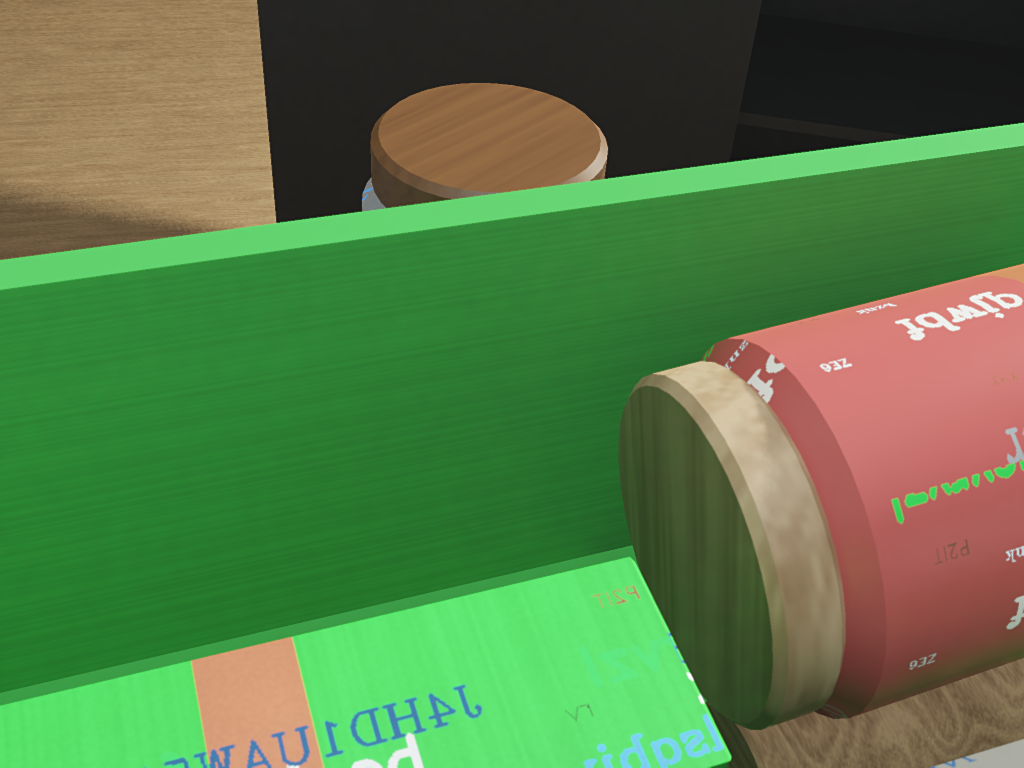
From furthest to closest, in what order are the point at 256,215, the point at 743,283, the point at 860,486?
the point at 256,215
the point at 743,283
the point at 860,486

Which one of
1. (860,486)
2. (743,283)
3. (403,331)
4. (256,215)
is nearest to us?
(860,486)

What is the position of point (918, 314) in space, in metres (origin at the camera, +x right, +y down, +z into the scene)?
(0.082, -0.014, 0.235)

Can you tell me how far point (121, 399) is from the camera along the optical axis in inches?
9.50

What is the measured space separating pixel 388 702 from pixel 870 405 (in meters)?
0.103

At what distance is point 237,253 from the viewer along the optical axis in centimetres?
22.9

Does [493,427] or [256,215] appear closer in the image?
[493,427]

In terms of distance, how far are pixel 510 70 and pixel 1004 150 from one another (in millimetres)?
773

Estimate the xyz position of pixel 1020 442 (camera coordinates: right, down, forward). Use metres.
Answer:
(0.094, 0.011, 0.215)

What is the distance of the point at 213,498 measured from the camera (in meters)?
0.268

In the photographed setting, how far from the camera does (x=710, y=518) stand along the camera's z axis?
0.734 feet

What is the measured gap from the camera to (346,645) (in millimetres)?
184

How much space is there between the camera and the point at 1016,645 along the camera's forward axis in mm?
227

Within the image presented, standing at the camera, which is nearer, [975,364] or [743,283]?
[975,364]

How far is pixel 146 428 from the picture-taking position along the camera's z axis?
24.8 centimetres

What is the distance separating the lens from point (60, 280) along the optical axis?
21.9 centimetres

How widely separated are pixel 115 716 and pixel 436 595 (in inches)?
5.86

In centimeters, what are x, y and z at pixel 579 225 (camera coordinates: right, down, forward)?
(1.5, -3.4, 25.3)

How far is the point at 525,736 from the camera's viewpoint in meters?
0.176

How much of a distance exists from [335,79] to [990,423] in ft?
3.008

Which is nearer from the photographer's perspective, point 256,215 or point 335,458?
point 335,458

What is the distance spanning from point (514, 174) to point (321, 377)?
0.228 feet

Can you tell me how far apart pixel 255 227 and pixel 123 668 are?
0.412 feet
